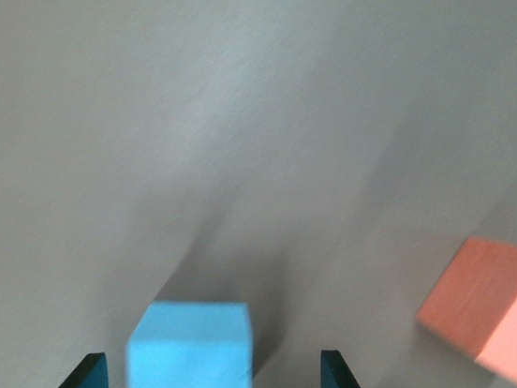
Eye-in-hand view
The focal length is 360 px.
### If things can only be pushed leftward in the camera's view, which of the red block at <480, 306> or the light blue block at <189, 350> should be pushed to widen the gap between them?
the light blue block

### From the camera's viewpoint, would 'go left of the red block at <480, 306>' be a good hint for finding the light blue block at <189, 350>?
yes

